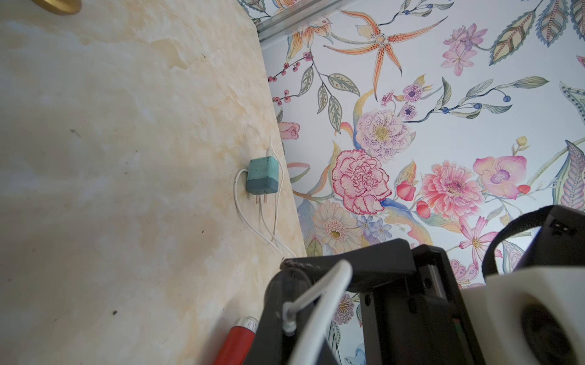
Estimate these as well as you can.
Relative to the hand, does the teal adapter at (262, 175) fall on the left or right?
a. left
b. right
a.
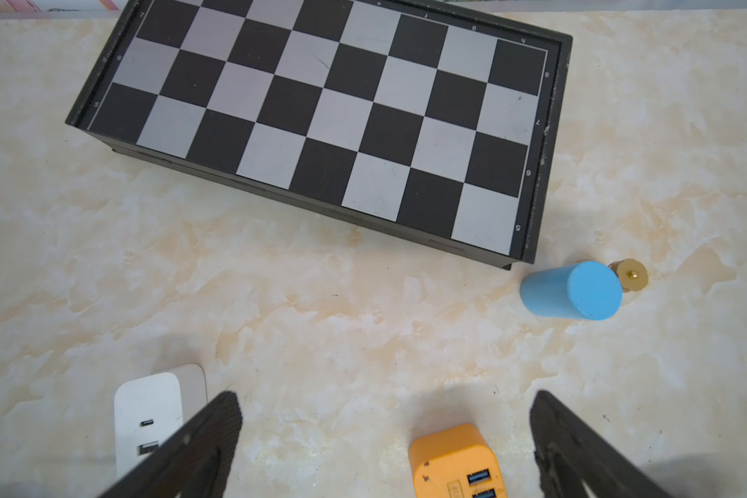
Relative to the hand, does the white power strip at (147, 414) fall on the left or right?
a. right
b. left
b.
